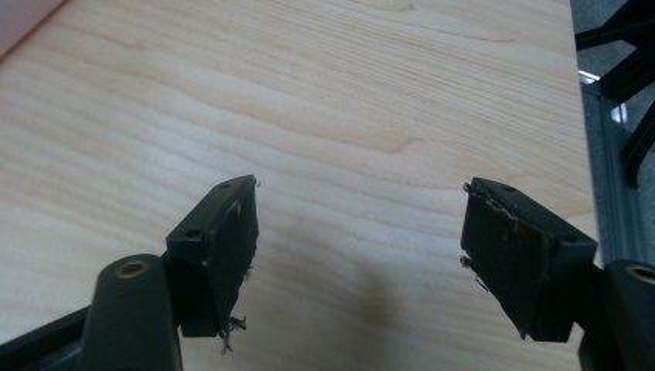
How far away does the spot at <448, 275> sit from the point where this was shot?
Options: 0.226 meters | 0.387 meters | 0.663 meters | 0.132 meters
0.132 meters
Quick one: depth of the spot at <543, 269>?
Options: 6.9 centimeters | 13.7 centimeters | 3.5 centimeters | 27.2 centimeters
6.9 centimeters
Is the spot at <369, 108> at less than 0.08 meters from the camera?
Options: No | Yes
No
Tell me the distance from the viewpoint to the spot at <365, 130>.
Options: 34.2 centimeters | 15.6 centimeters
15.6 centimeters
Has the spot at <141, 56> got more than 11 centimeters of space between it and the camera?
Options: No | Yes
Yes
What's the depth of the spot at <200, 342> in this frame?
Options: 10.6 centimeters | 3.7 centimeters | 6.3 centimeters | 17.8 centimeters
10.6 centimeters
